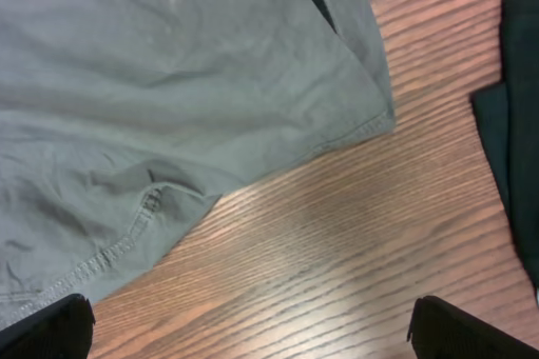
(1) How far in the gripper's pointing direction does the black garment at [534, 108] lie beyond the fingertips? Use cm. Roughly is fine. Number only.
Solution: 15
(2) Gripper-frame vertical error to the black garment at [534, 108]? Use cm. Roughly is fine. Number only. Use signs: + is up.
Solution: 3
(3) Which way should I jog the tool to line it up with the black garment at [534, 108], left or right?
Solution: right
